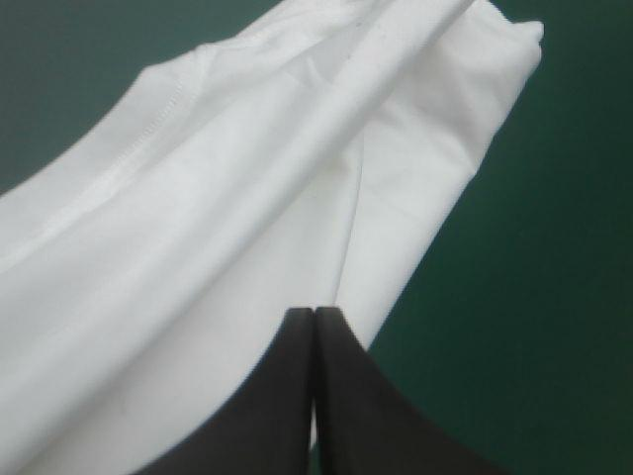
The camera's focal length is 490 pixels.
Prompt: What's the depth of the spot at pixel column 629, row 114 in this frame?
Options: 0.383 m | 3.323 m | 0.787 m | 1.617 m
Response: 0.383 m

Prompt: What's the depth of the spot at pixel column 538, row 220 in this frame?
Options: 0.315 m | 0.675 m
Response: 0.315 m

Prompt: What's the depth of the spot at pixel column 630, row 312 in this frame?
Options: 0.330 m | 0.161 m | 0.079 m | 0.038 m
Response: 0.330 m

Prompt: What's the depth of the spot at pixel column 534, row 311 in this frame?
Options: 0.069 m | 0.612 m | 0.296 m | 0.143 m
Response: 0.296 m

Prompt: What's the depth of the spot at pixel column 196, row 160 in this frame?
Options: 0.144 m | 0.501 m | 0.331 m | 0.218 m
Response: 0.218 m

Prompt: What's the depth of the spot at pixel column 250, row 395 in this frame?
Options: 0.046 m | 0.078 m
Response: 0.078 m

